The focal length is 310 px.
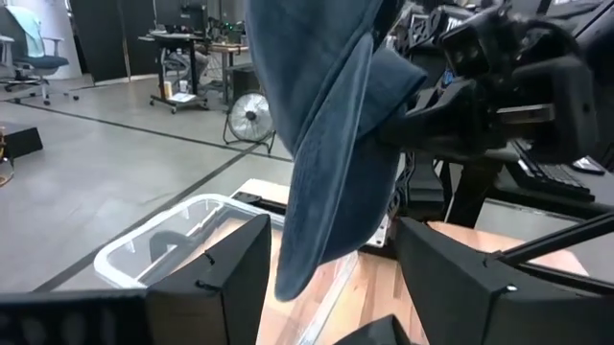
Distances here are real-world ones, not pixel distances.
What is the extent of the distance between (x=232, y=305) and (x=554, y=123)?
0.716 ft

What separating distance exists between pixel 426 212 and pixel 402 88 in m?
0.353

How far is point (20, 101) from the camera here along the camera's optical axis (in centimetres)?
393.0

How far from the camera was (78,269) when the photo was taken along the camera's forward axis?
1.621m

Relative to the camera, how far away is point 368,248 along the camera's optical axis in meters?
0.612

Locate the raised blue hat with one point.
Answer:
(330,144)

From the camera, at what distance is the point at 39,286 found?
150.7 centimetres

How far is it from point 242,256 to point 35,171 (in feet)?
10.696

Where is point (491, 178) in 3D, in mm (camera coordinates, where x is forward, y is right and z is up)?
(825, 487, -8)

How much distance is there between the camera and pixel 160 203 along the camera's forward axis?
87.84 inches

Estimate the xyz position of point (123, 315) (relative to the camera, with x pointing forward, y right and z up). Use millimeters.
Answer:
(36, -22, -16)

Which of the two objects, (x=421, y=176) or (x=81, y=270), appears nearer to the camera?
(x=421, y=176)

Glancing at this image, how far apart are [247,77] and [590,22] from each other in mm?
3990

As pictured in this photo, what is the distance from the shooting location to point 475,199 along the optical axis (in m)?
0.856

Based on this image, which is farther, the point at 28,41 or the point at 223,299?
the point at 28,41

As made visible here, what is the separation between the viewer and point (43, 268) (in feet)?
5.276

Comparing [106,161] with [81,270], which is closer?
[81,270]

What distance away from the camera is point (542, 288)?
62mm
